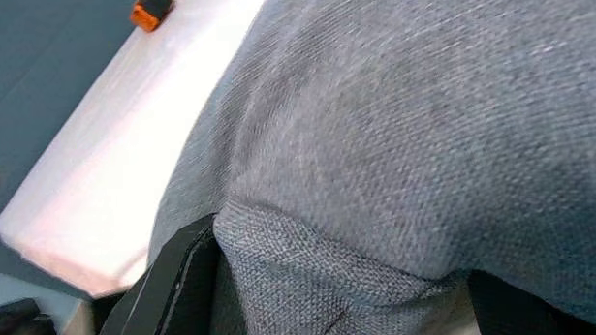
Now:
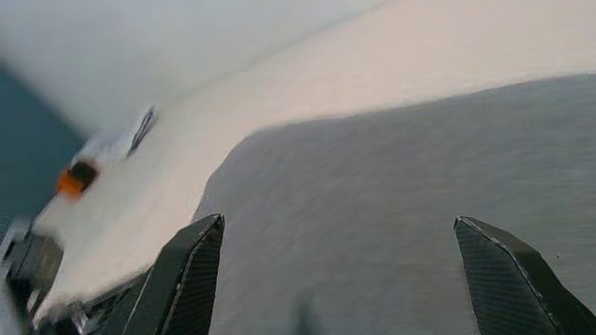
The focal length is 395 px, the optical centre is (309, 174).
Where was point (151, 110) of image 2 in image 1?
out of view
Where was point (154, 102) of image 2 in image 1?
out of view
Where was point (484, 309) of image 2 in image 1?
on the gripper
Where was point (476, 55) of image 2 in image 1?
out of view
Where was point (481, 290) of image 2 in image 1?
on the gripper
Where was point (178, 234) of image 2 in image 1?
on the gripper
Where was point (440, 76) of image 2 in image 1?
out of view
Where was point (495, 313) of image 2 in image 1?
on the gripper
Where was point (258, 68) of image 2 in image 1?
out of view
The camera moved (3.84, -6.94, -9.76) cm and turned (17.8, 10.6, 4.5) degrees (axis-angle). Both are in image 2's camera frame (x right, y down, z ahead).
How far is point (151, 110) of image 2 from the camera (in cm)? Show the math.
Same point in image 1: out of view, so can't triangulate
Estimated depth ~ 98.6 cm
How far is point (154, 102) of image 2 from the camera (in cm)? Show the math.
Same point in image 1: out of view, so can't triangulate
Estimated depth ~ 99.6 cm
